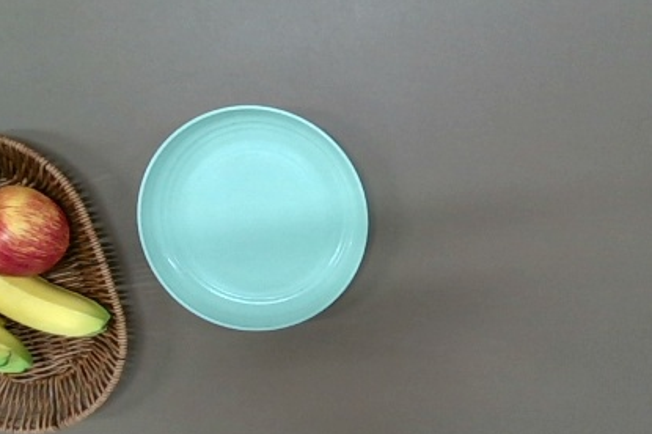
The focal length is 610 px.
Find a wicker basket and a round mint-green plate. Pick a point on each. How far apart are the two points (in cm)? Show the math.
Wicker basket: pixel (74, 373), depth ≈ 56.9 cm
Round mint-green plate: pixel (253, 202), depth ≈ 54.2 cm
Gap in the image plane ≈ 23.6 cm
Depth gap = 56.9 - 54.2 = 2.7 cm
Total distance = sqrt(gap in the image plane^2 + depth gap^2) = sqrt(23.6^2 + 2.7^2) = 23.8 cm
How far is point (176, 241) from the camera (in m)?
0.542
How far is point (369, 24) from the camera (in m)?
0.512
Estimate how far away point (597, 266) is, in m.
0.557
